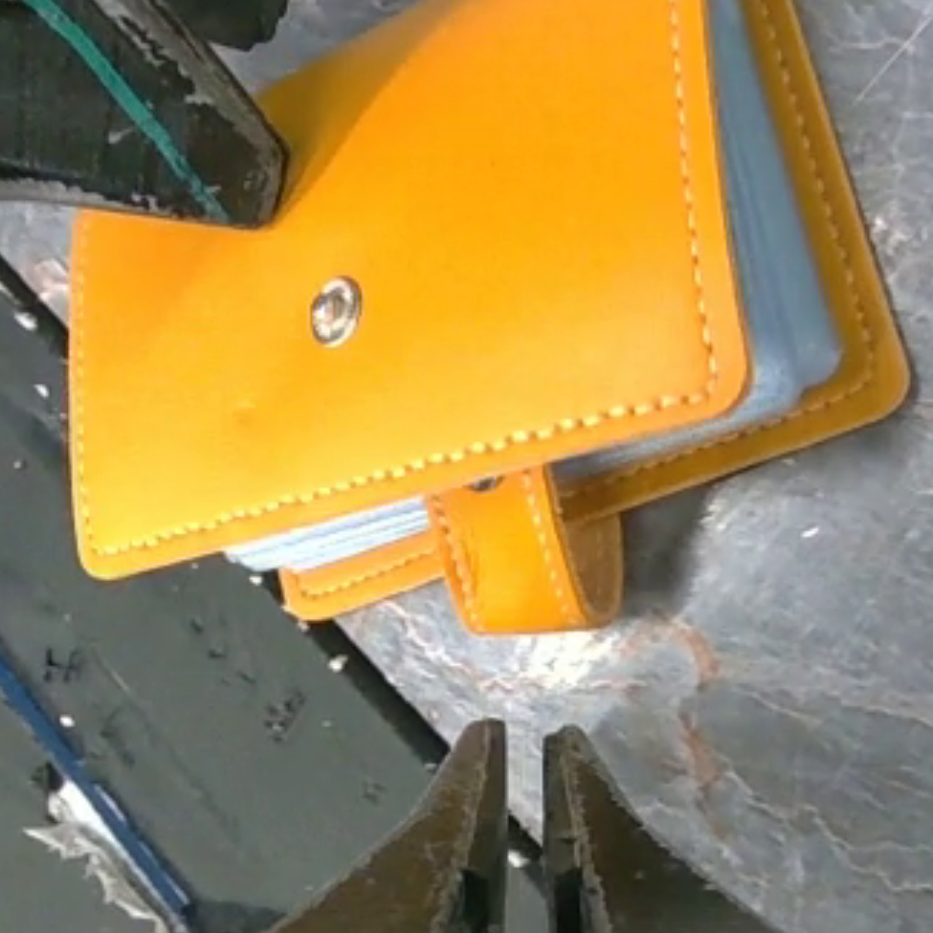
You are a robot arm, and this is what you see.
claw tip to the card holder at (526, 182) distance ... 7.1cm
